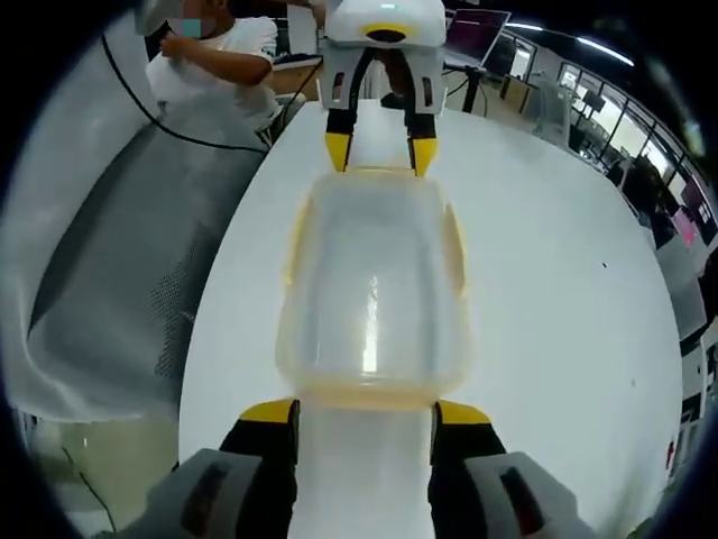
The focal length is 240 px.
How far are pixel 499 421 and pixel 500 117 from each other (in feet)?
11.410

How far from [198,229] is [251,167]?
0.148 m

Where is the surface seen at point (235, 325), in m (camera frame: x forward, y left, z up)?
(0.199, 0.118, -0.038)

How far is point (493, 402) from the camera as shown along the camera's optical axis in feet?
0.545

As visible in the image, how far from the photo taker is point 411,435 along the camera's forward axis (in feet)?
0.516

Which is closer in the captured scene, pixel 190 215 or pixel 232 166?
pixel 190 215

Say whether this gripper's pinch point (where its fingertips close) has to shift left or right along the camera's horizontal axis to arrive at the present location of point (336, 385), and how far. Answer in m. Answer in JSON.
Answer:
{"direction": "left", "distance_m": 0.030}

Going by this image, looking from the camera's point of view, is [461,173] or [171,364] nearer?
[171,364]

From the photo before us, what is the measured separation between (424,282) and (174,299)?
0.277 metres

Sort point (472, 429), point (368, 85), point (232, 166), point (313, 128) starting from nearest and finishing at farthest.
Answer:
point (472, 429)
point (232, 166)
point (313, 128)
point (368, 85)

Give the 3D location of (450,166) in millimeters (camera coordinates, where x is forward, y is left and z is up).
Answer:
(321, -142, 186)

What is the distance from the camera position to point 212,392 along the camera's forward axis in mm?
167

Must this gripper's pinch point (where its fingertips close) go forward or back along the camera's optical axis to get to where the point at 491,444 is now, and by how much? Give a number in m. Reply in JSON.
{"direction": "back", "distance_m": 0.069}

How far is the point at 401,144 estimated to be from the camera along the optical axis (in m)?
0.347

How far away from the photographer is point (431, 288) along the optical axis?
215 millimetres

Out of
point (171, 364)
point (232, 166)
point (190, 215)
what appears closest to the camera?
point (171, 364)

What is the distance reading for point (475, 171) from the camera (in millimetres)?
320

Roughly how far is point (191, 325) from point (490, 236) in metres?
0.372

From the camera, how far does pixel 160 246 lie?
20.2 centimetres

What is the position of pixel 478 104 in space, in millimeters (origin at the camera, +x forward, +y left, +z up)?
(2099, -1522, 2312)

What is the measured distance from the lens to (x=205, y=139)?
245mm

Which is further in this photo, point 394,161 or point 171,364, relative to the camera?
point 394,161

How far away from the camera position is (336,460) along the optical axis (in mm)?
147

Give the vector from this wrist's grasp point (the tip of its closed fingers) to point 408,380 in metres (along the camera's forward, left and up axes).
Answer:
(0.047, -0.027, -0.021)

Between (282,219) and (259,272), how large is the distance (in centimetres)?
7.3

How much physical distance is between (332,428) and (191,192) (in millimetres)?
320

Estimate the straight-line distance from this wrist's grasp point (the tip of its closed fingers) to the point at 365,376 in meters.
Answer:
0.051
